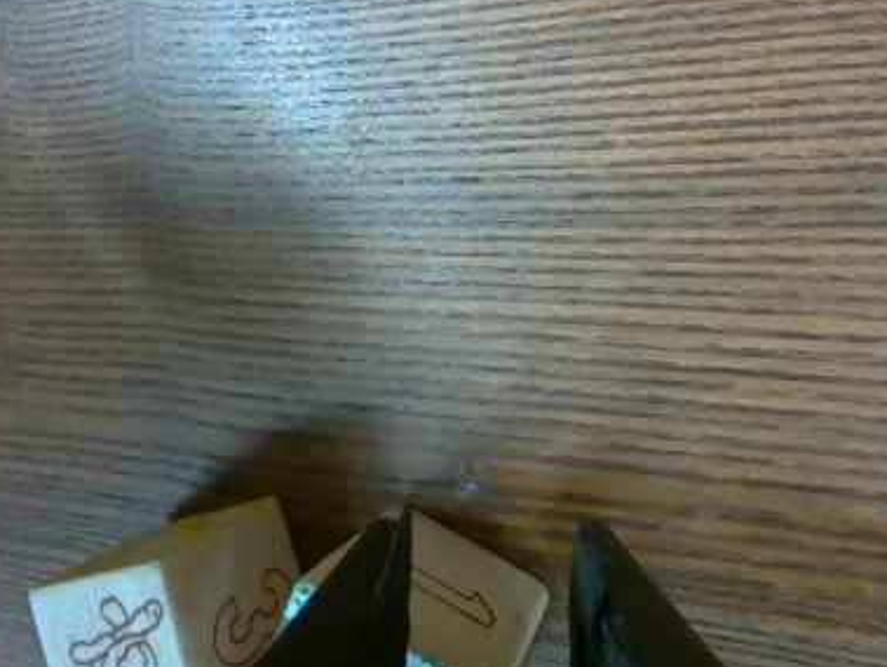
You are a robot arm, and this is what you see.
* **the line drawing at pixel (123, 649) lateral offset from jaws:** left by 2.2 inches
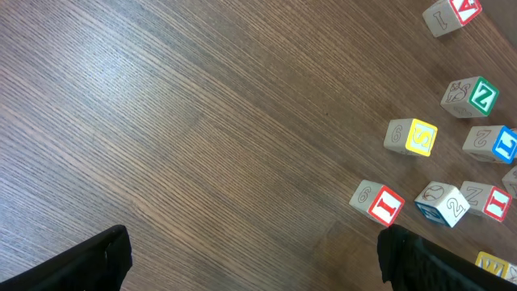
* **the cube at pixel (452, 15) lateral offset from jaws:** right by 7.4 inches
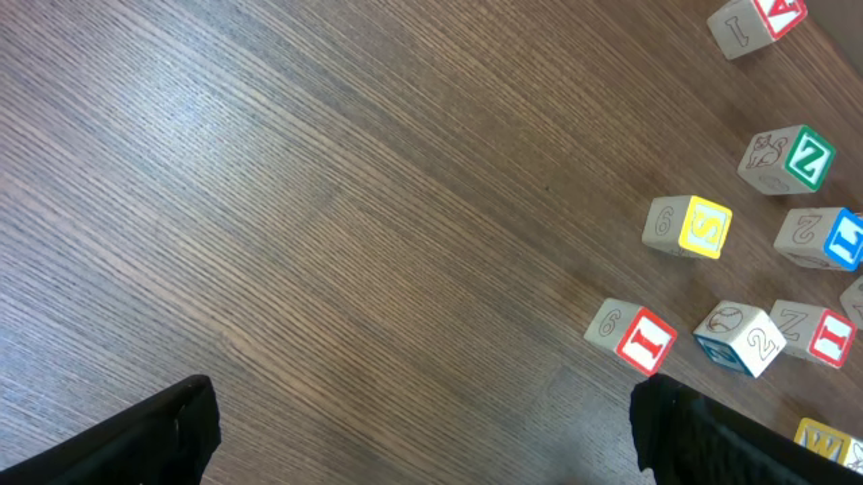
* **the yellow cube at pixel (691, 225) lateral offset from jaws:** right by 5.6 inches
